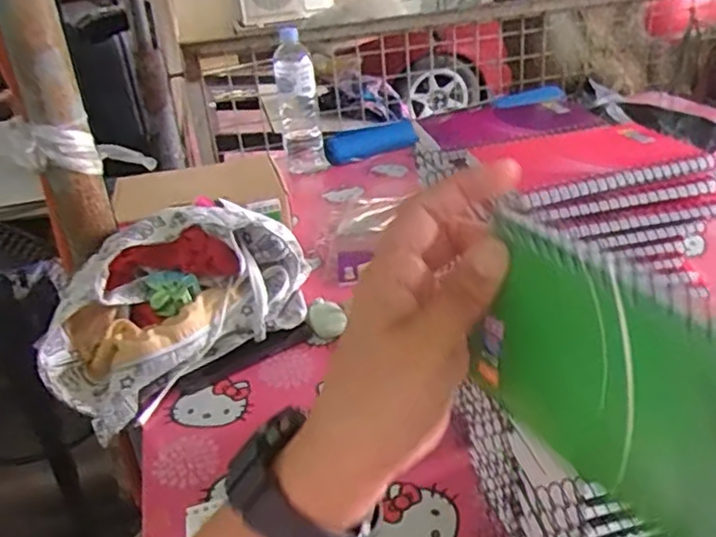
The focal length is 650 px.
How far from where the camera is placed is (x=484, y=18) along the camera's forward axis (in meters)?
1.394

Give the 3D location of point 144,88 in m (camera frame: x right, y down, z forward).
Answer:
(-0.415, -0.351, 1.257)

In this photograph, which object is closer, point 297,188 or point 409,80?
point 297,188

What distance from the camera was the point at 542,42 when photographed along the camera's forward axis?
1481mm

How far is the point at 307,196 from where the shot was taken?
124.2 cm

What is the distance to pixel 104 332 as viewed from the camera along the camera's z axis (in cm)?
71.3

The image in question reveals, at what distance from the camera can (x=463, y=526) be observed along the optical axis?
1.713 feet

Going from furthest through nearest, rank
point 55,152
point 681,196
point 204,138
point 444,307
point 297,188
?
point 204,138 → point 297,188 → point 55,152 → point 681,196 → point 444,307

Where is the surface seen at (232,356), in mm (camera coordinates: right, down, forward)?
(-145, 102, 741)

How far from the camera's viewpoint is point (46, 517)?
1638 mm

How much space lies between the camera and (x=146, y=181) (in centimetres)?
111.7

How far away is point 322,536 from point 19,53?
0.597 metres

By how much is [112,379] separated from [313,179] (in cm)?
67.9

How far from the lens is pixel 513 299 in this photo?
255 mm

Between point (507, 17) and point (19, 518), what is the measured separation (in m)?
1.684

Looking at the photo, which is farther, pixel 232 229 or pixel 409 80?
pixel 409 80

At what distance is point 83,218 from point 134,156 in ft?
0.337

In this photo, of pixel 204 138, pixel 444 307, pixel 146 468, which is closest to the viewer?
pixel 444 307

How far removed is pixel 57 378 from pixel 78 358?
3.2 centimetres

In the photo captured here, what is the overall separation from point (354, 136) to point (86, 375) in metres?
0.762

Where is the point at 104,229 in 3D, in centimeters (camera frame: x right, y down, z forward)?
(-31.0, -4.8, 78.9)

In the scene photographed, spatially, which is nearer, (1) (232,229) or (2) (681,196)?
(2) (681,196)

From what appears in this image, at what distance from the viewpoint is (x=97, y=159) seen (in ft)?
2.439
